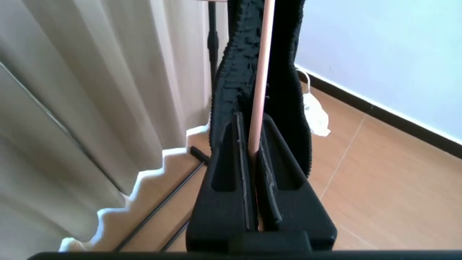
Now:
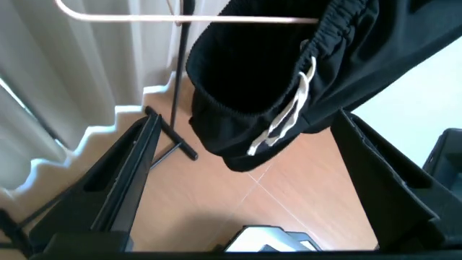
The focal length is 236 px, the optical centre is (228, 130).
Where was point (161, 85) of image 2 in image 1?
[202, 125]
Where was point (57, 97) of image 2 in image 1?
[113, 149]
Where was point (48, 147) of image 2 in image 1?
[112, 196]
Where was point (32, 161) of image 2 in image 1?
[99, 212]
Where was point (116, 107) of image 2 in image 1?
[163, 151]
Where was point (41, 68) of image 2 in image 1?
[99, 126]
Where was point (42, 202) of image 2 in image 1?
[108, 251]
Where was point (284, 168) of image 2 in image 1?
[342, 189]
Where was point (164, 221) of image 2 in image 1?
hidden
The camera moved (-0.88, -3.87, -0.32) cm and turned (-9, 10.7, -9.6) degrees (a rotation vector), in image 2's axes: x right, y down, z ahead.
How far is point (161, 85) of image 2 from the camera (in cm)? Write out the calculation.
Same point in image 1: (202, 125)
Lens distortion: small
Corrected for the turn = (202, 125) rotated by (9, -10.7, 9.6) degrees = (160, 78)
Parallax in y = 78 − 85 = -7 px, too small to triangulate
Depth by eye ≈ 142.8 cm
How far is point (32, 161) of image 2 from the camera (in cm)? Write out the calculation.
Same point in image 1: (99, 212)
Lens distortion: small
Corrected for the turn = (99, 212) rotated by (9, -10.7, 9.6) degrees = (30, 152)
Parallax in y = 152 − 161 = -9 px, too small to triangulate
Depth by eye ≈ 104.3 cm
